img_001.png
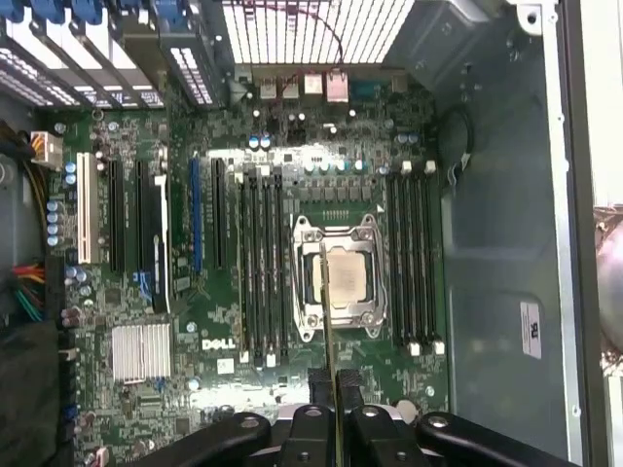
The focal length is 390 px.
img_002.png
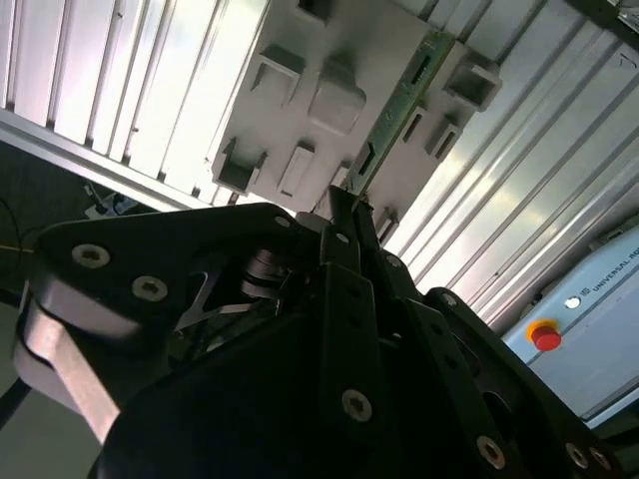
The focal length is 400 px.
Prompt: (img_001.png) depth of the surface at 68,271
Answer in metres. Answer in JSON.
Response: {"answer_m": 0.295}

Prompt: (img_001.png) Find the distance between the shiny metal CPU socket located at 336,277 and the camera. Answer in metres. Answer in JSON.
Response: {"answer_m": 0.313}

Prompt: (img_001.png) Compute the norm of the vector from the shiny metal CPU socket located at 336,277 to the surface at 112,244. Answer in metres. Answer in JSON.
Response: {"answer_m": 0.178}

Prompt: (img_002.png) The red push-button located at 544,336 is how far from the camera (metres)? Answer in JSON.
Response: {"answer_m": 0.449}

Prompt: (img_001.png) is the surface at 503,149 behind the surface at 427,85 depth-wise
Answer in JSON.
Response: {"answer": false}

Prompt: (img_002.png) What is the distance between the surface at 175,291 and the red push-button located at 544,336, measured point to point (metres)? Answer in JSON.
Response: {"answer_m": 0.483}

